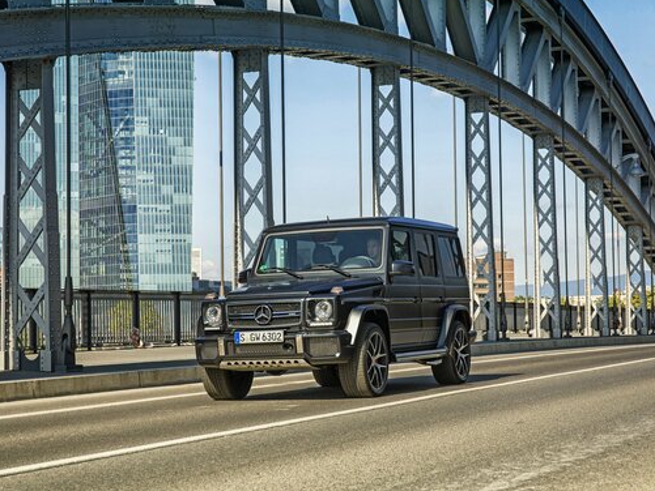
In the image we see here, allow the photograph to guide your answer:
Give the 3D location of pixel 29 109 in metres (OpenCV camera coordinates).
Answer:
(-4.80, -2.20, 18.58)

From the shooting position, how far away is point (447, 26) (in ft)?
124

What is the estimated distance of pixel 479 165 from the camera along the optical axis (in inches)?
1468

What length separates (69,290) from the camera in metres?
18.5

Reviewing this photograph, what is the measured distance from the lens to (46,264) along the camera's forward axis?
60.6 feet

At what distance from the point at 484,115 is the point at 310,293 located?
26.3 m

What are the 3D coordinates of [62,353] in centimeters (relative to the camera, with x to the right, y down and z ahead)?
(-424, 172, 1844)

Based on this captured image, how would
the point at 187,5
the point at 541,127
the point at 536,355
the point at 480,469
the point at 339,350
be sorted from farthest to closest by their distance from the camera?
the point at 541,127 > the point at 536,355 > the point at 187,5 > the point at 339,350 > the point at 480,469

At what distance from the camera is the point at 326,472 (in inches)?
283

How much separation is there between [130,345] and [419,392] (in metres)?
19.5

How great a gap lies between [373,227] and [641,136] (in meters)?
50.0

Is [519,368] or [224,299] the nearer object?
[224,299]

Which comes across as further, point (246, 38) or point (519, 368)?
point (246, 38)

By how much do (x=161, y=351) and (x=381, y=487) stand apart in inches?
910

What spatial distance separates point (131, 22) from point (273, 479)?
16255 millimetres

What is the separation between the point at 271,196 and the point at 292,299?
13220mm

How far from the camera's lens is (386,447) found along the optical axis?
27.6 ft

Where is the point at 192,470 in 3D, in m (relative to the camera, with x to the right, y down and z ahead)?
(-0.85, 1.42, 7.26)

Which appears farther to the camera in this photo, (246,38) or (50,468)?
(246,38)

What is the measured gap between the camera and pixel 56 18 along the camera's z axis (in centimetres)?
1941

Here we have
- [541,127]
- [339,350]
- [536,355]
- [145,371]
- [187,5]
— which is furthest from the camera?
[541,127]

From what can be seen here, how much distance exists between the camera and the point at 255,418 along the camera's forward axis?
10.8 meters

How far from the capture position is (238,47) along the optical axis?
2532 centimetres
